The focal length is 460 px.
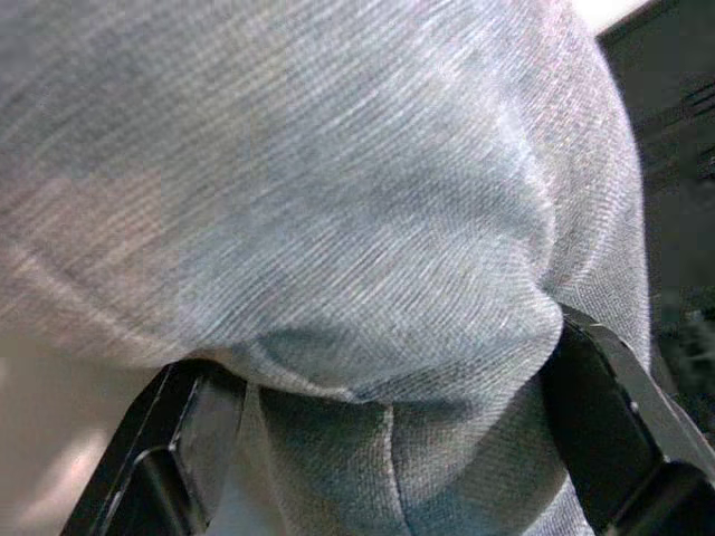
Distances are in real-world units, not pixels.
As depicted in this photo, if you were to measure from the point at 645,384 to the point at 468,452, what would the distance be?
32 millimetres

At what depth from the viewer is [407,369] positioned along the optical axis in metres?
0.068

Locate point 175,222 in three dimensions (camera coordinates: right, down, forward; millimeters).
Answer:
(-23, -5, 55)

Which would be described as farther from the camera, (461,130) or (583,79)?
(583,79)

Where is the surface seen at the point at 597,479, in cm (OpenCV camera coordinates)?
(4.0, 3.6, 7.7)

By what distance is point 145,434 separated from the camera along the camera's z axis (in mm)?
68

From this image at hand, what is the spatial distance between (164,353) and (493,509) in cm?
6.8

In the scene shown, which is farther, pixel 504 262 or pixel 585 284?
pixel 585 284

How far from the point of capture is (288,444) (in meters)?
0.085

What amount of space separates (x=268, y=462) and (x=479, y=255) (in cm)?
6.0

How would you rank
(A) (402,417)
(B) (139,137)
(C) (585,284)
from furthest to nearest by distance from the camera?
(C) (585,284) → (A) (402,417) → (B) (139,137)

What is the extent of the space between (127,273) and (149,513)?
0.125 feet

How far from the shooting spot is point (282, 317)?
6.1 centimetres

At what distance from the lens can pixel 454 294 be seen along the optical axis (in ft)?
0.215

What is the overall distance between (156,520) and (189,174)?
5.3 centimetres

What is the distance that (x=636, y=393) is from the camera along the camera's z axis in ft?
0.242

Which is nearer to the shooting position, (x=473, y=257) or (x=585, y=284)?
(x=473, y=257)

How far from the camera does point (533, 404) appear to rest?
88mm

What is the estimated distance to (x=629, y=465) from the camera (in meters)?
0.070

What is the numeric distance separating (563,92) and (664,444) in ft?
0.197

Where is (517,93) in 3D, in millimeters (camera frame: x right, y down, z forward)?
(24, -27, 70)

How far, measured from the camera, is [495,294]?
0.069 metres

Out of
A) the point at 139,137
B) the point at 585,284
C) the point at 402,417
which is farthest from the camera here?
the point at 585,284
